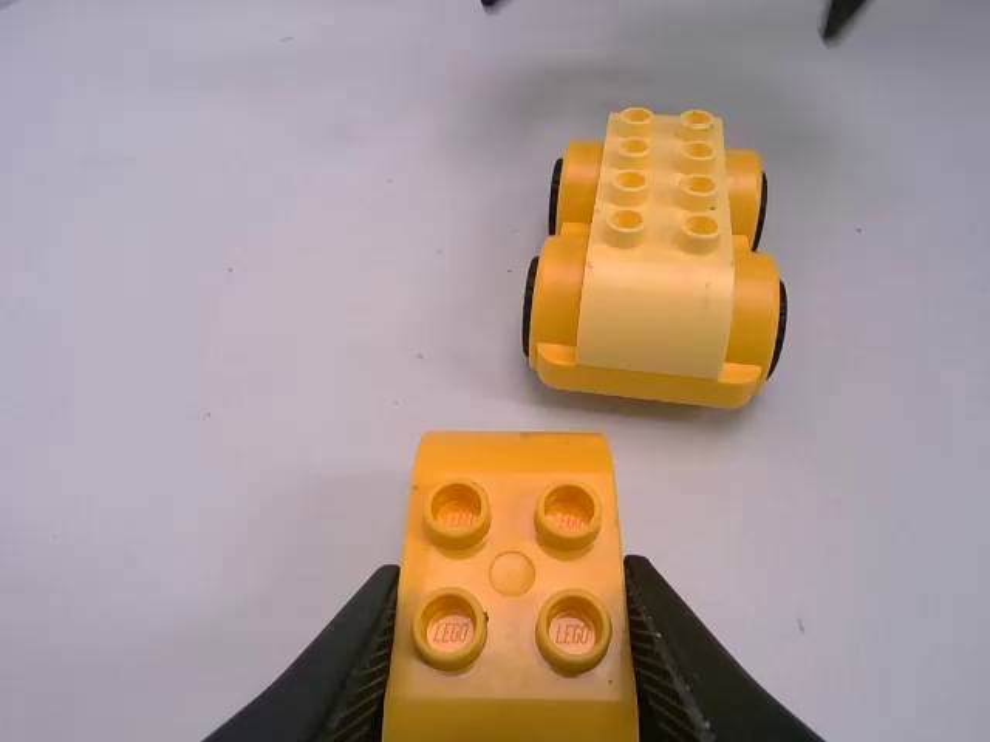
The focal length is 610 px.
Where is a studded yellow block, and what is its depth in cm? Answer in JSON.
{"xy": [511, 653], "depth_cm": 7.8}
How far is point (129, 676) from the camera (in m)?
0.12
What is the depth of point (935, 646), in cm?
11.6
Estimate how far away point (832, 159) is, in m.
0.23
